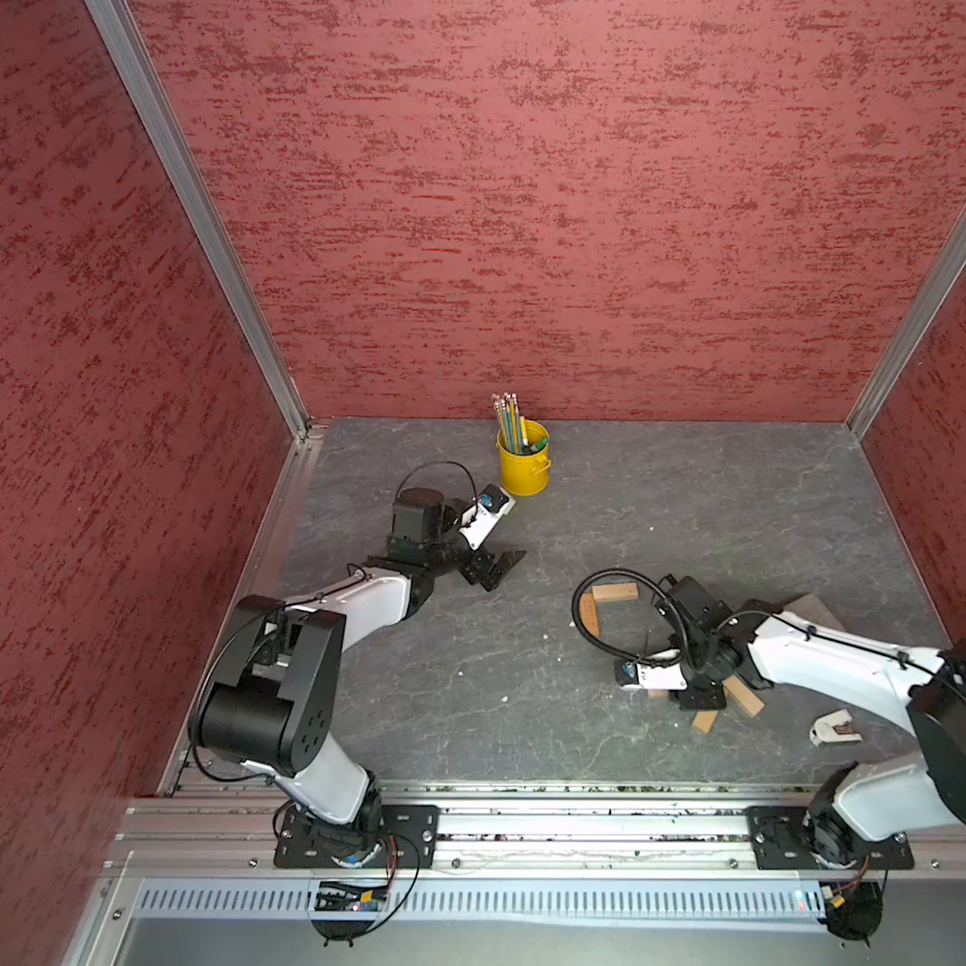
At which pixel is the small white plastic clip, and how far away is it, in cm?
(835, 727), 83.2 cm
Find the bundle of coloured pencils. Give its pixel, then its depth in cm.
(513, 425), 104.4 cm
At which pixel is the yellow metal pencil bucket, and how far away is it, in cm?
(524, 476), 107.7 cm
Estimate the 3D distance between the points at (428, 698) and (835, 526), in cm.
77.8
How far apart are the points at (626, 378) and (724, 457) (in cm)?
25.7
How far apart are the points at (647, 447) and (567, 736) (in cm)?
59.2
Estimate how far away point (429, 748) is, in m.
0.83
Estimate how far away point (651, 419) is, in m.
1.27
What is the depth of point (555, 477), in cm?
115.0
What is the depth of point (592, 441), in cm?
121.7
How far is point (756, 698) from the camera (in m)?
0.86
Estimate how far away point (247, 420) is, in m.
1.07
